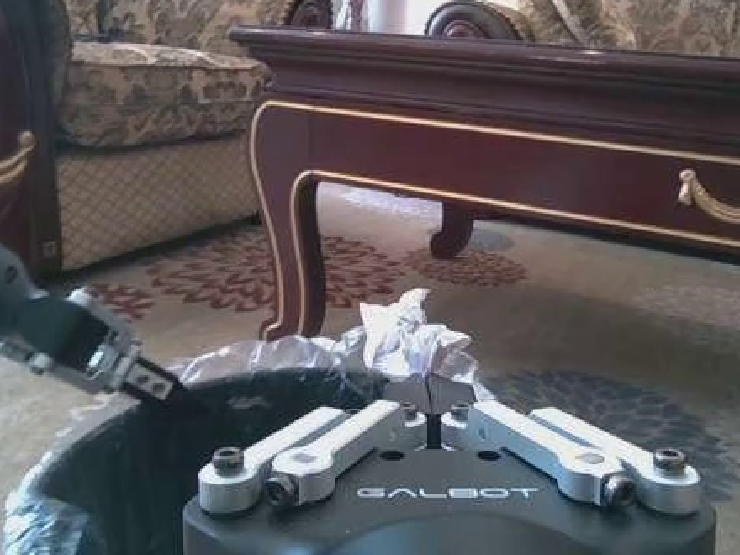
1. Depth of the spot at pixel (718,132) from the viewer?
Roughly 691 mm
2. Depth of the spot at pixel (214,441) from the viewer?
Roughly 392 mm
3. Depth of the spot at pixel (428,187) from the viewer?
Roughly 873 mm
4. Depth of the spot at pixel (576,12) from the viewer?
Roughly 1875 mm
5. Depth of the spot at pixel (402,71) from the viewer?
Roughly 834 mm
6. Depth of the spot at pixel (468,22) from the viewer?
Roughly 1924 mm
